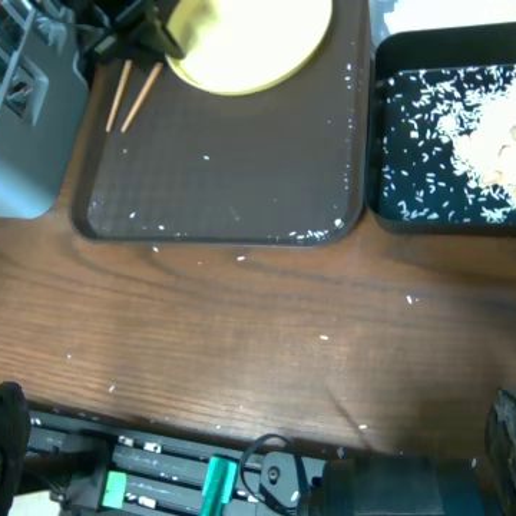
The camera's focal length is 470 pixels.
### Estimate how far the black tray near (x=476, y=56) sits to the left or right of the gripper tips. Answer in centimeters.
For the black tray near (x=476, y=56): 19.9 cm right.

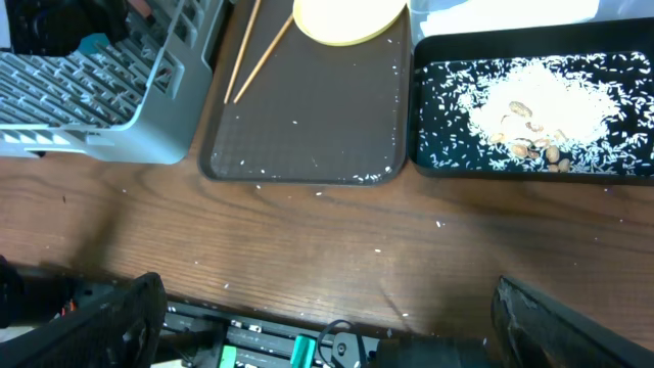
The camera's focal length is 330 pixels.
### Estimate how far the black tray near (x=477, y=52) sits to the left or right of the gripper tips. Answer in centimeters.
For the black tray near (x=477, y=52): 19.4 cm right.

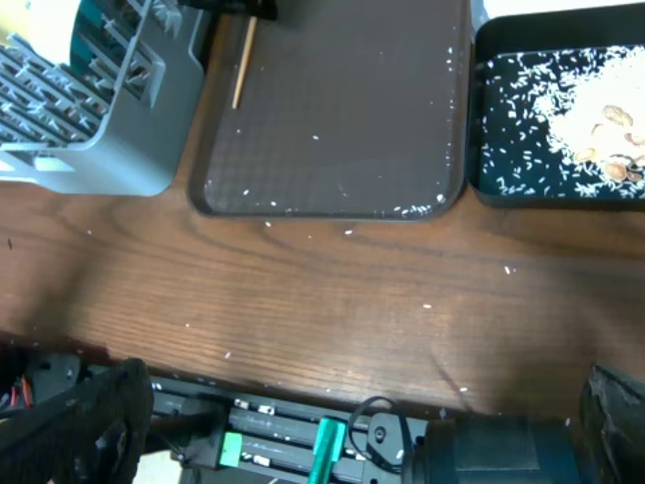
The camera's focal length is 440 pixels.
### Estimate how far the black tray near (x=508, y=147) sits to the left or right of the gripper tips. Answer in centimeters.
For the black tray near (x=508, y=147): 13.4 cm right.

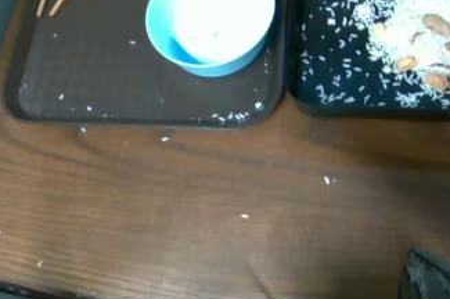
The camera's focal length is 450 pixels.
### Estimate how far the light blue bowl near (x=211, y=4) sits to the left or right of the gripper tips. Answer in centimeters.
For the light blue bowl near (x=211, y=4): 3.7 cm right.

